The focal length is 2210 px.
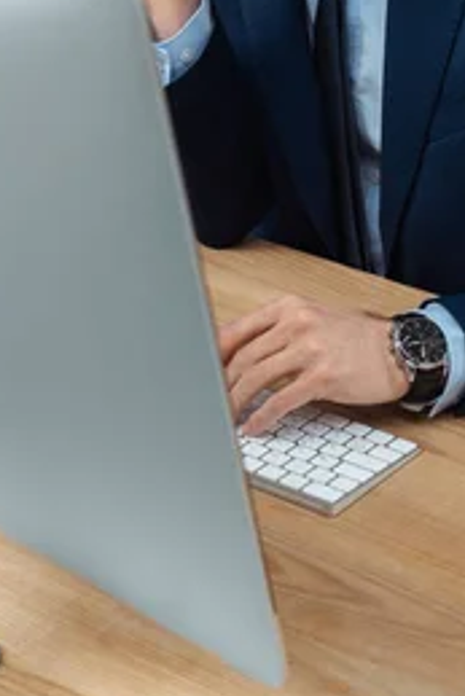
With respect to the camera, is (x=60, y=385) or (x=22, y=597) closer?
(x=60, y=385)

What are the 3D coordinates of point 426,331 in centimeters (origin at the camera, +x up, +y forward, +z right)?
(1, 156, 14)

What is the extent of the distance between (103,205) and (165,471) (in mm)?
152

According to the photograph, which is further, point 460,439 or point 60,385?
point 460,439

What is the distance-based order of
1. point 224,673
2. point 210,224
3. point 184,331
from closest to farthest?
point 184,331 → point 224,673 → point 210,224

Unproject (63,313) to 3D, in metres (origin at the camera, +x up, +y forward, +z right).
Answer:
(0.02, 1.07, -0.08)

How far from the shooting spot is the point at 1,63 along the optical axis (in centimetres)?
100

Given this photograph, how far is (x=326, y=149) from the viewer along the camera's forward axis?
1.94m

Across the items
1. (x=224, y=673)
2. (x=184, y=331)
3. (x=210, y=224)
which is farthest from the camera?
(x=210, y=224)

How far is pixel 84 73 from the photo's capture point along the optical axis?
3.20ft

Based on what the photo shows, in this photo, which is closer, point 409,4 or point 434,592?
point 434,592

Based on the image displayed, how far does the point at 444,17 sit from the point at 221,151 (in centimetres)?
22

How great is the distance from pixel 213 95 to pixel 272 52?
8 centimetres

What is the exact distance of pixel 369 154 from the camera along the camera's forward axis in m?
1.97

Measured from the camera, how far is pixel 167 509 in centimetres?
110

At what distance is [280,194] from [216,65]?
141 millimetres

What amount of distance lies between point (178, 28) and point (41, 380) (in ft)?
2.61

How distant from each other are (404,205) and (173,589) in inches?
33.5

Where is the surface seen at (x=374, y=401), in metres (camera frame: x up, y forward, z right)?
(-0.04, 1.53, 0.10)

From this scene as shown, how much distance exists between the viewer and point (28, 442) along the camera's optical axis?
3.79ft

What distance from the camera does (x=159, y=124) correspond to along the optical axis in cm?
96

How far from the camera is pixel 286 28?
190 centimetres

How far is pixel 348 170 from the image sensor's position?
1.95 metres
